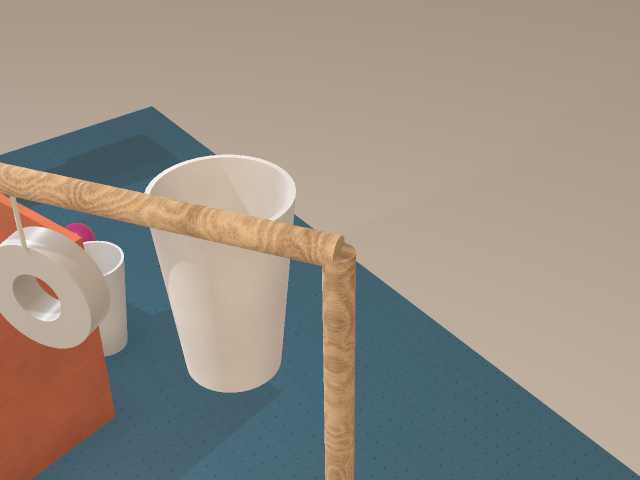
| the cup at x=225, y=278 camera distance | 489 millimetres |
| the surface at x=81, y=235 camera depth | 1189 millimetres |
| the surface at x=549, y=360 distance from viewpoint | 1973 millimetres |
